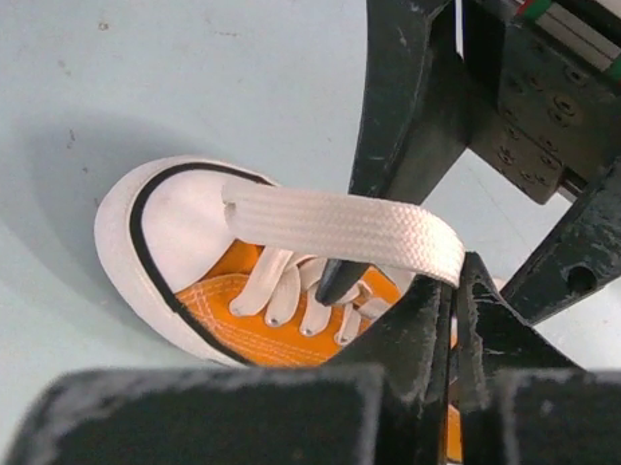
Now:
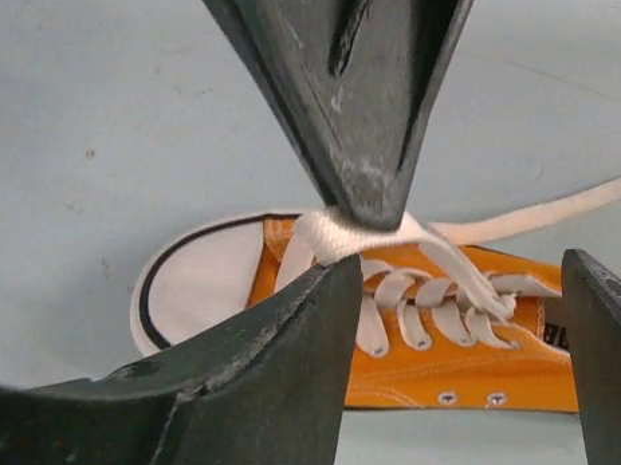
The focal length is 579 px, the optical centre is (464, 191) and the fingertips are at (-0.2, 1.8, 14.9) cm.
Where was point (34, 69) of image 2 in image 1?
out of view
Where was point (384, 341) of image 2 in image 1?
[288, 315]
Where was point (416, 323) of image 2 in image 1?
[324, 314]
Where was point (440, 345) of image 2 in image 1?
[325, 337]
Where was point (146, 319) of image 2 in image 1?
[134, 222]
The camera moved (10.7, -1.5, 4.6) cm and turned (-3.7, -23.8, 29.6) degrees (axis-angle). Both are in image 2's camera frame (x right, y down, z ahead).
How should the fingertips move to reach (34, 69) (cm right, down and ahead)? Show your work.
In image 1: out of view, so can't triangulate
Estimated depth: about 28.9 cm
Right of the camera: about -21.8 cm
Down from the camera: about -6.2 cm
From the fingertips = (right, down, depth) - fingertips = (-21.8, -6.2, 28.9) - (-0.2, 1.8, 14.9) = (-21.6, -8.0, 14.0) cm
Is that point where the fingertips would close? no
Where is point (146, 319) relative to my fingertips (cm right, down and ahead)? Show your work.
In image 1: (134, 222)
Lens distortion: small
With the camera's turn undone = (134, 222) rotated by (3.7, 23.8, -29.6) degrees = (437, 267)
Shift in x = 437 - 146 = 291 px
Pixels from centre = 437 - 464 = -27 px
Depth = (focal length * move right - pixels from centre * move ahead) / shift = (579 * 10.7 - (-27) * 4.6) / 291 = (6195.3 - (-124.2)) / 291 = 6319.5 / 291 = 21.7 cm
Right of the camera = (x - centre x) * depth / focal length = (146 - 464) * 21.7 / 579 = -11.9 cm
Down from the camera = (y - centre y) * depth / focal length = (319 - 191) * 21.7 / 579 = 4.8 cm
From the fingertips = (right, down, depth) - fingertips = (-11.9, 4.8, 21.7) - (-0.2, 1.8, 14.9) = (-11.7, 3.0, 6.8) cm
Is that point where the fingertips would close? no
